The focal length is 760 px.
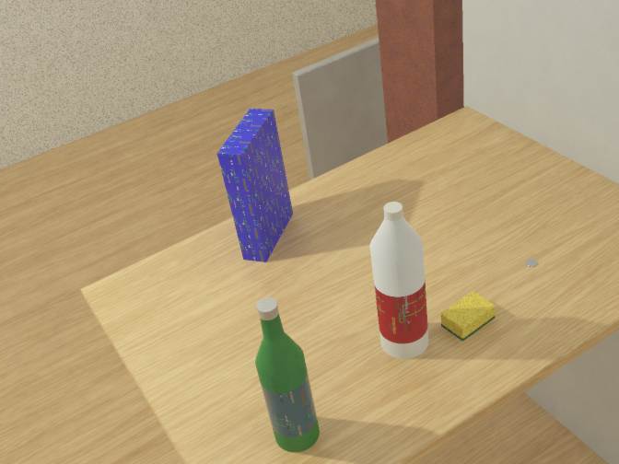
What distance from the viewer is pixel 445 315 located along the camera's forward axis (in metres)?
1.409

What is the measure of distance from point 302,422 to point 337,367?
0.192 m

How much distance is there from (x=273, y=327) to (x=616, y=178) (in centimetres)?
97.2

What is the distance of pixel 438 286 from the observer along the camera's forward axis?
1.520 metres

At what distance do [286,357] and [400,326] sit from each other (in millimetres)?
275

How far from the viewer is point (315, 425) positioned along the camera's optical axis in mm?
1254

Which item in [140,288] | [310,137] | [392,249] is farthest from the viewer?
[310,137]

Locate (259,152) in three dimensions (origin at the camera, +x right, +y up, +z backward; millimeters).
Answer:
(-102, 163, -1559)

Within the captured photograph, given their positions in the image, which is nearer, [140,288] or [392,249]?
[392,249]

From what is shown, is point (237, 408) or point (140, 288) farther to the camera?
point (140, 288)

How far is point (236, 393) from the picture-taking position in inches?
54.12

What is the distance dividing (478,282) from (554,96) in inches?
20.65

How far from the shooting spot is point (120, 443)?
2.503 metres

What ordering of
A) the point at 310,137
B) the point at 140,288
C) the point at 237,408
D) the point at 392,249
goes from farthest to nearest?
the point at 310,137 > the point at 140,288 > the point at 237,408 > the point at 392,249

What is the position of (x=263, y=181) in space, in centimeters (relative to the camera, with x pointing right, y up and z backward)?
(-9.5, 10.5, -159.6)

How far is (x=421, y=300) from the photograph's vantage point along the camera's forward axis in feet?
4.318

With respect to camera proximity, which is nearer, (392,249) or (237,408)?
(392,249)

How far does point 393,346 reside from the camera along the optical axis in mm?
1372

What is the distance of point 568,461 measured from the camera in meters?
2.230

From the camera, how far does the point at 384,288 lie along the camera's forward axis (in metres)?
1.291

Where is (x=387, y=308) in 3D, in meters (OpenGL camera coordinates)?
(0.134, -0.133, -1.318)

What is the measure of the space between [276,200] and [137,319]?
39.0 cm

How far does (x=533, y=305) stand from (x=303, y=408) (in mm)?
515
